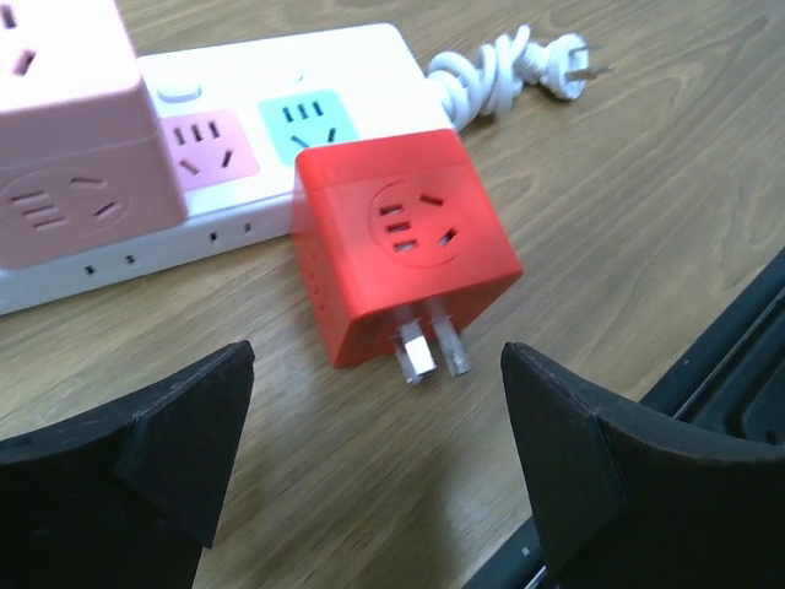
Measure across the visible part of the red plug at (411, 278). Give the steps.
Actual span ≈ 7.8 cm
Opposite edges: (385, 139), (429, 371)
Apparent span = √((429 - 385)² + (371 - 139)²) = 236 px
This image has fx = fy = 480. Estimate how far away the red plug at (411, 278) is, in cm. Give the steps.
Distance from the camera = focal length · actual span / apparent span = 480 · 7.8 / 236 = 15.9 cm
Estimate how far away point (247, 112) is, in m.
0.19
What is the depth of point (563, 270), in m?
0.23
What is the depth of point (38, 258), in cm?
15.1
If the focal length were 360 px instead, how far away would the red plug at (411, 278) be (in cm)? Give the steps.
Distance from the camera = focal length · actual span / apparent span = 360 · 7.8 / 236 = 11.9 cm
